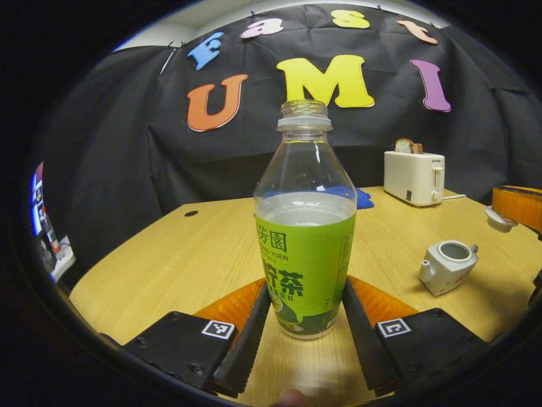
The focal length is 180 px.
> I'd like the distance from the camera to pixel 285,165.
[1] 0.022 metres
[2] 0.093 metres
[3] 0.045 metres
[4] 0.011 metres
2
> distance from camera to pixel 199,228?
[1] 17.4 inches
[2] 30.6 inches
1
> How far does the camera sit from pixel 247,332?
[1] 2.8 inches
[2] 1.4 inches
1
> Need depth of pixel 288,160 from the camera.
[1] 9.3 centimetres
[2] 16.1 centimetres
1
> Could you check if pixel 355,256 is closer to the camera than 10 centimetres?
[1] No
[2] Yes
1
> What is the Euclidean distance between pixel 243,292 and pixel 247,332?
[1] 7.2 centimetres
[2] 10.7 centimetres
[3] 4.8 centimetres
3
